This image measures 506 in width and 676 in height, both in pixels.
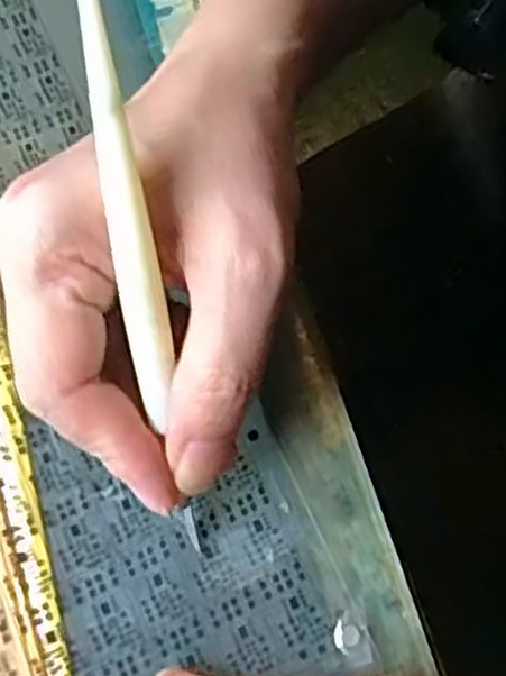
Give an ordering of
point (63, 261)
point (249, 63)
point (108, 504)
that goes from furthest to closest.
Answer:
1. point (108, 504)
2. point (249, 63)
3. point (63, 261)

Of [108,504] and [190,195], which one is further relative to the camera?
[108,504]

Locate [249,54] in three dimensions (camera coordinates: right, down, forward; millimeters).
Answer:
(-1, -77, 211)

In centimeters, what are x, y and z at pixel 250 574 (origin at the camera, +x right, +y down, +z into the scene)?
(0.0, 6.2, 22.1)

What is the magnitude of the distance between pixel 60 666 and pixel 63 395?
0.075m

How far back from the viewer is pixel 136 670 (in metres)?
0.217

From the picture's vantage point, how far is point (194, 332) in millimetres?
193

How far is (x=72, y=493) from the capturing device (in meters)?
0.231

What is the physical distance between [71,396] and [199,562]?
62 millimetres

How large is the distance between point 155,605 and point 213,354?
0.075 metres

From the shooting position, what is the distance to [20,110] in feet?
0.881

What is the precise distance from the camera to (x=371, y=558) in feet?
0.734

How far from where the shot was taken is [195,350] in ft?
0.634

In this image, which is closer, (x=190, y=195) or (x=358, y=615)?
(x=190, y=195)

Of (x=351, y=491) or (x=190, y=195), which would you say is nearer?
(x=190, y=195)

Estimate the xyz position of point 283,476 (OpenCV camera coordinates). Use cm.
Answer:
(0.9, 3.8, 22.8)

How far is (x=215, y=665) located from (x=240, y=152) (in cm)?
13.1

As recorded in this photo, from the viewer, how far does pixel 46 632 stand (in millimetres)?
220

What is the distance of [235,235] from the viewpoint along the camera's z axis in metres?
0.189

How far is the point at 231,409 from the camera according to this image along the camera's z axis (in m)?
0.196

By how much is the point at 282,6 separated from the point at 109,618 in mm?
172

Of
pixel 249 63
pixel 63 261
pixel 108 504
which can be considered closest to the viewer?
pixel 63 261
